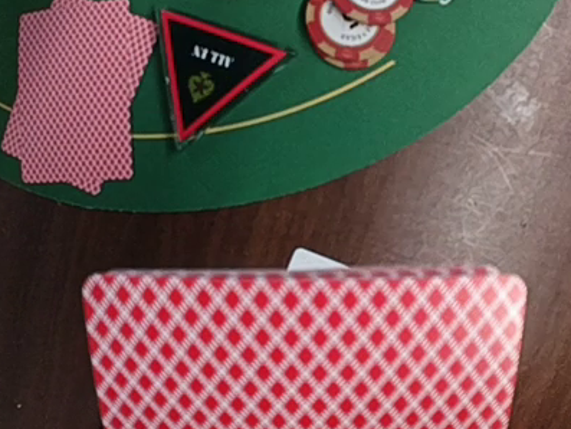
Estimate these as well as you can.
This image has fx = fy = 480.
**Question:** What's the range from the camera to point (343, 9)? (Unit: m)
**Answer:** Somewhere near 0.196 m.

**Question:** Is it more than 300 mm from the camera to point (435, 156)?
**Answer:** no

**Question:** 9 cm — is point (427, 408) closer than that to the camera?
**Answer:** yes

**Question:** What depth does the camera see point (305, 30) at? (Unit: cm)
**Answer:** The camera is 20.9 cm from point (305, 30).

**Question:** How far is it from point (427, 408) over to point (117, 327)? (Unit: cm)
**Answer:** The distance is about 4.5 cm.

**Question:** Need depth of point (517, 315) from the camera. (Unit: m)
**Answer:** Somewhere near 0.061 m.

